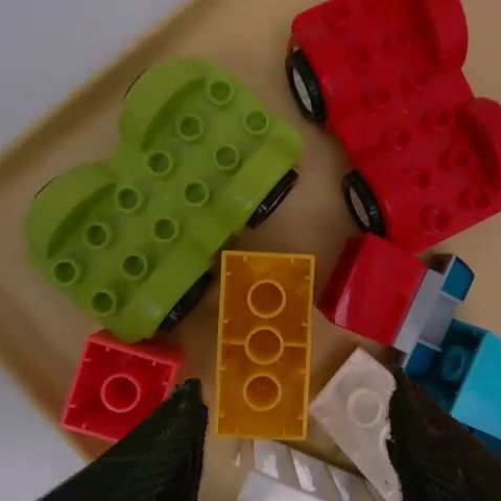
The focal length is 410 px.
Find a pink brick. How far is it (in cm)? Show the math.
Position in the image: (121, 385)
Opposite edges: (105, 439), (136, 343)
Size in the image = √((136 - 105)² + (439 - 343)²) = 101 px
True size ≈ 3.3 cm
Distance = focal length · true size / size in the image = 410 · 3.3 / 101 = 13.4 cm
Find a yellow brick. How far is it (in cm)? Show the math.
Position in the image: (265, 344)
Opposite edges: (261, 439), (267, 253)
Size in the image = √((267 - 261)² + (439 - 253)²) = 186 px
True size ≈ 6.4 cm
Distance = focal length · true size / size in the image = 410 · 6.4 / 186 = 14.1 cm
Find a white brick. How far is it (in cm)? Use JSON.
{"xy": [360, 407], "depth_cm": 14.6}
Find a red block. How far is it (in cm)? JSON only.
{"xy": [375, 287], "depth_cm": 14.1}
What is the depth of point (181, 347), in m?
0.162
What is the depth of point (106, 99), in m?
0.159
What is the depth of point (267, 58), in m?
0.165
